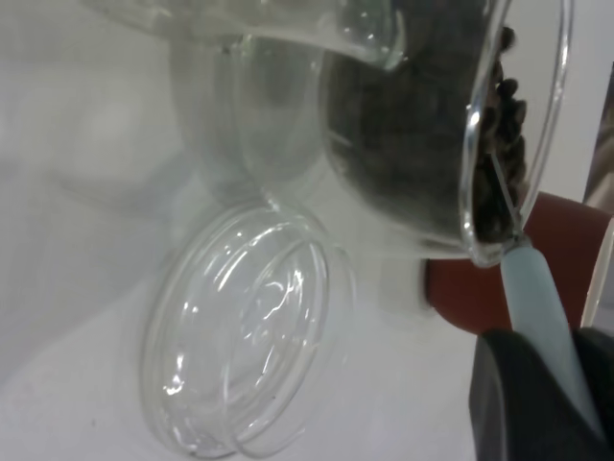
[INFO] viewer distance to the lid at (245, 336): 21.2 centimetres
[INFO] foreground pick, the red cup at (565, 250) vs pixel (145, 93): Pixel (145, 93)
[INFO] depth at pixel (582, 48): 62.5 centimetres
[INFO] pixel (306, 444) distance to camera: 27.4 centimetres
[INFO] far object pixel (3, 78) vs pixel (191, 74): Pixel (191, 74)
